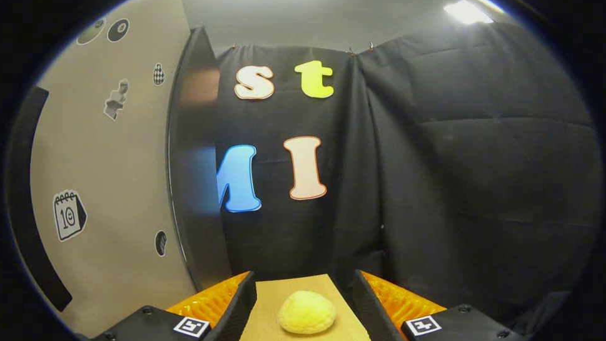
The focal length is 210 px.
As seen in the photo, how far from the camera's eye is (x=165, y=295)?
18.1 centimetres

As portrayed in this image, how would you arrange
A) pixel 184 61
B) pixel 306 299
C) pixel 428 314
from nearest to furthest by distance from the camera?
1. pixel 428 314
2. pixel 184 61
3. pixel 306 299

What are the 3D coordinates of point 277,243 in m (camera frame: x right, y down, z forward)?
(-0.094, 0.305, 0.683)

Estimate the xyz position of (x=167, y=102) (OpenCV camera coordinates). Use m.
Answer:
(-0.233, -0.143, 0.268)

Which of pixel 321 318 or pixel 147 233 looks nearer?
pixel 147 233

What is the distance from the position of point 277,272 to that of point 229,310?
690 mm

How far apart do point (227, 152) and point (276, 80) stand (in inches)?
17.00

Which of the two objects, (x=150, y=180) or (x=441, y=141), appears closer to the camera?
(x=150, y=180)

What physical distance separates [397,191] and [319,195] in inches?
12.44

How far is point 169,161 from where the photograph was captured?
28.0cm

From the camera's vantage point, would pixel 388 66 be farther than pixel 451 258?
Yes

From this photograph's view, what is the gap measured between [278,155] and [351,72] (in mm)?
614

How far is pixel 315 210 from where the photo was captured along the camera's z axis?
0.732m

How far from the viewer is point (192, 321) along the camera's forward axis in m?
0.054

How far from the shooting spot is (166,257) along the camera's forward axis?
224 millimetres

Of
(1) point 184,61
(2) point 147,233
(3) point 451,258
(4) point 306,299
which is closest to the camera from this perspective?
(2) point 147,233

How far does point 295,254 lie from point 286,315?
336 mm

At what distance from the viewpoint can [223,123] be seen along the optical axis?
0.713 metres

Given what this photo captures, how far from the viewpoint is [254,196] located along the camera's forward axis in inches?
27.25

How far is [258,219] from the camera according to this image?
2.234ft

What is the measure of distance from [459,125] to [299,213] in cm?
69.9

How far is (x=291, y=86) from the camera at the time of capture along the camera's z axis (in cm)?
81.9

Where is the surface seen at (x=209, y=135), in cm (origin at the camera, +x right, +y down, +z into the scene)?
(-26.8, -12.1, 52.1)
